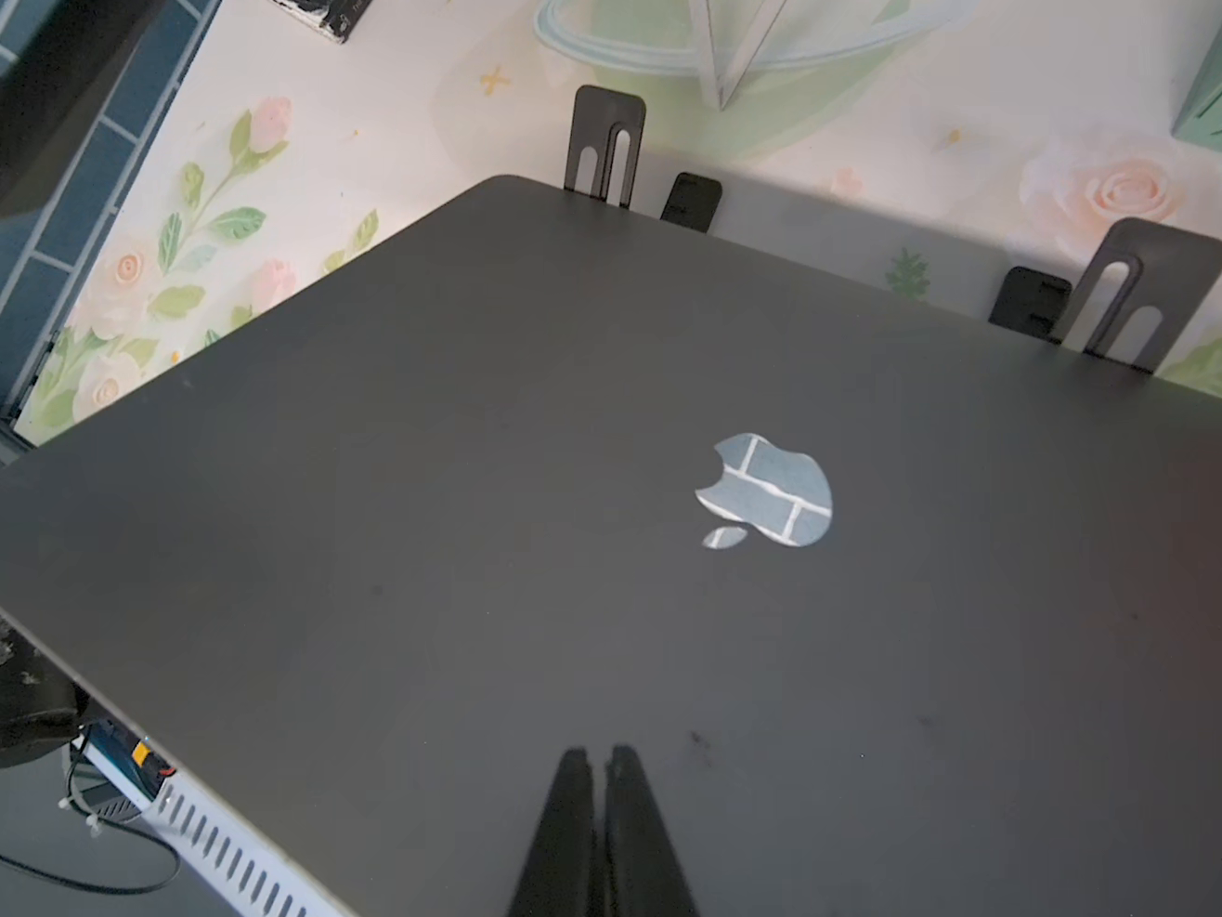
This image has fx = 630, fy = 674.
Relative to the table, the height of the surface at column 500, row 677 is 248 millimeters.
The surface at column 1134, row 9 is 0 millimeters above the table.
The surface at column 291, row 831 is 271 millimeters above the table.
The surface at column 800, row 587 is 214 millimeters above the table.
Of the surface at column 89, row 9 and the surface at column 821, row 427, the surface at column 821, row 427 is lower.
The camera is 358 millimeters above the table.
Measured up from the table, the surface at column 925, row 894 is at 243 millimeters.
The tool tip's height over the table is 258 millimeters.
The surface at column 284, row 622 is 255 millimeters above the table.
